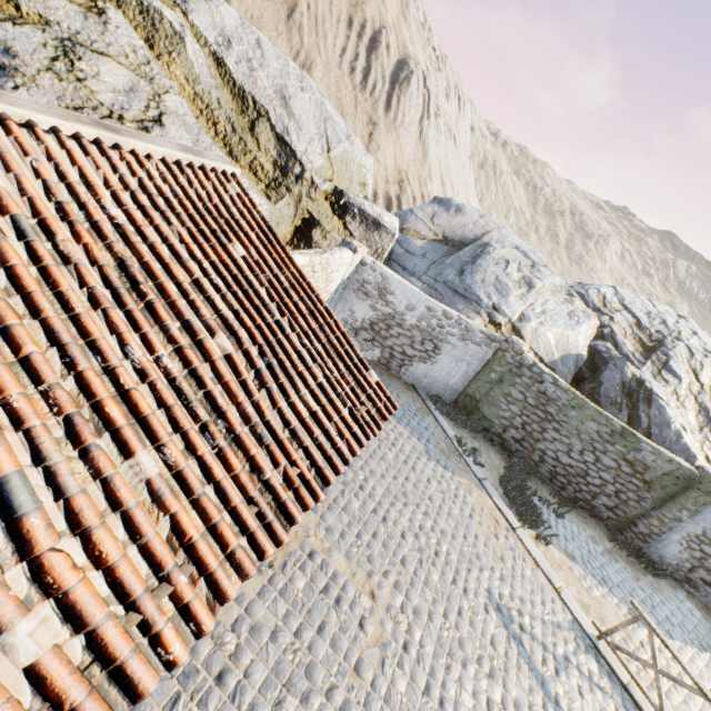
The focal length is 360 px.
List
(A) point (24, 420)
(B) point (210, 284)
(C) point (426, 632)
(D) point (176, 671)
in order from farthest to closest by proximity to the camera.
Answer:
(C) point (426, 632)
(D) point (176, 671)
(B) point (210, 284)
(A) point (24, 420)

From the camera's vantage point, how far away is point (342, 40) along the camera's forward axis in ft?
101

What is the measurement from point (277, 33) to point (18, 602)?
35.8m

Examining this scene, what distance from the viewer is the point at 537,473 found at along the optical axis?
37.9 ft

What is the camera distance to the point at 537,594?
774 cm

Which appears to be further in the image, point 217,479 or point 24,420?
point 217,479

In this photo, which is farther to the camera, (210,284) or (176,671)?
(176,671)

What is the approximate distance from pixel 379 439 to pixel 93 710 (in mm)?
7971

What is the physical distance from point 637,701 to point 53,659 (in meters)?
9.94

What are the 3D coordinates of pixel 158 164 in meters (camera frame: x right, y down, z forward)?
(-2.26, -2.18, 4.07)

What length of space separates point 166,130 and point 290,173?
3533 millimetres

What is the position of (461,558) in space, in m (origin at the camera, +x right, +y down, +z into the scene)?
(2.25, 4.30, 7.54)

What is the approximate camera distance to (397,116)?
1262 inches

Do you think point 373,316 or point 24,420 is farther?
point 373,316

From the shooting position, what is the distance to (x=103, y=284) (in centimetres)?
285

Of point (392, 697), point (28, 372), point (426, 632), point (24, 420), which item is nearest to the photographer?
point (24, 420)

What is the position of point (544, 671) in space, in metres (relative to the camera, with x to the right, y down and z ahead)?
(3.41, 5.70, 6.41)

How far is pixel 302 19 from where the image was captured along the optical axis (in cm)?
2784

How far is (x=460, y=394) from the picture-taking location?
12297 mm

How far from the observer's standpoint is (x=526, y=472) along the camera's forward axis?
11.4 meters

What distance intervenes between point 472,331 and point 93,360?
10546 mm

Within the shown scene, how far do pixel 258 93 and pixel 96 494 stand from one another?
39.3 feet

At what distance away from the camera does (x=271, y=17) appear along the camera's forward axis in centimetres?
2667
